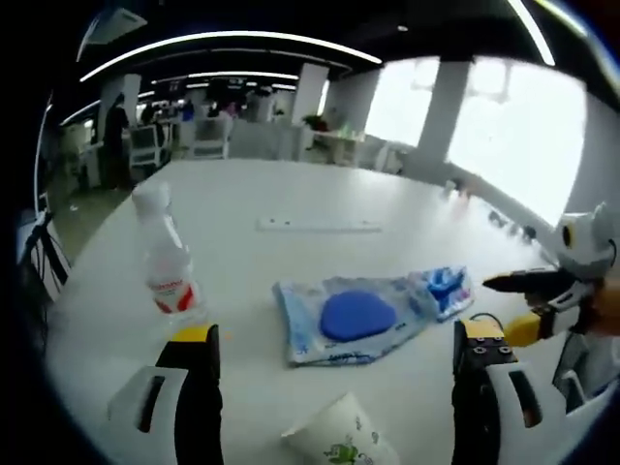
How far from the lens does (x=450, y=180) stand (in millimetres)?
2300

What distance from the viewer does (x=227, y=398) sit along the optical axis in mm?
141

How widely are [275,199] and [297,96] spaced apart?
17.597 feet

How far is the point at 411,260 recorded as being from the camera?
42.1 cm

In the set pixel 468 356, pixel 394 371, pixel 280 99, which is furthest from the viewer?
pixel 280 99

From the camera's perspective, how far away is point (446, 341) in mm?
250

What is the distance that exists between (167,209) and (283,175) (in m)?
0.633

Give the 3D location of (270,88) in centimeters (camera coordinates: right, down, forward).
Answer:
(-73.7, -184.0, 196.7)

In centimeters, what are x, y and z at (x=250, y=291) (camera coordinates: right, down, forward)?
(-11.4, 7.5, 27.1)

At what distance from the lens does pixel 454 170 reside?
2235 millimetres

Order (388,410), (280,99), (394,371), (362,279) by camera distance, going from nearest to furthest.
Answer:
(388,410) < (394,371) < (362,279) < (280,99)

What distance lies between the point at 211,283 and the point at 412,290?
1.023 ft

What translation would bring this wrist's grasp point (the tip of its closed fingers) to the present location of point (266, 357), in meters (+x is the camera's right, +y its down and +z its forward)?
(-0.069, 0.084, 0.071)

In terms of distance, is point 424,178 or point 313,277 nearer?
point 313,277

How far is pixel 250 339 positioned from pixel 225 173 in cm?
63.3

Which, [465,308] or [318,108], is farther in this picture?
[318,108]

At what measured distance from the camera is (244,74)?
152.77 inches

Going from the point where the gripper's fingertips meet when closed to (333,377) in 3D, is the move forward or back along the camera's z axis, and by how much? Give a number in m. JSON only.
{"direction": "forward", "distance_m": 0.068}

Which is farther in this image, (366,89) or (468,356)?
(366,89)

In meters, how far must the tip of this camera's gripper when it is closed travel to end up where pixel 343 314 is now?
0.142

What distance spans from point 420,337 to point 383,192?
63.4 cm

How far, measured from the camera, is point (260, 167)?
774mm

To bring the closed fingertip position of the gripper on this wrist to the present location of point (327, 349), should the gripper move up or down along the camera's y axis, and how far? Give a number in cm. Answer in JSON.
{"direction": "down", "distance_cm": 7.7}

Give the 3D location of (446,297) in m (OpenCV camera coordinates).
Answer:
(0.211, 0.109, 0.323)

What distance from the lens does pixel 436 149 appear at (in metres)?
2.479

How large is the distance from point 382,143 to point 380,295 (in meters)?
2.920

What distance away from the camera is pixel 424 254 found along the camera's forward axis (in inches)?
17.89
